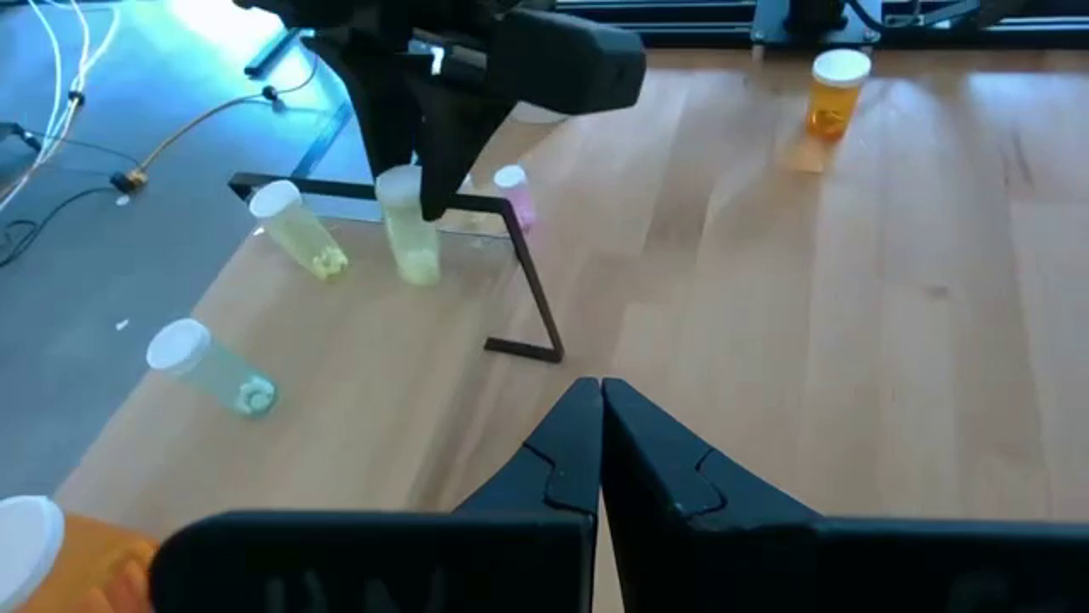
[request] What does the yellowish medicine bottle at x=841, y=65 measure across? Write numbers in words.
[reply] Four centimetres.
[request] Need depth of the yellowish medicine bottle at x=841, y=65 from the camera. Write numbers in words.
[reply] Forty-eight centimetres.
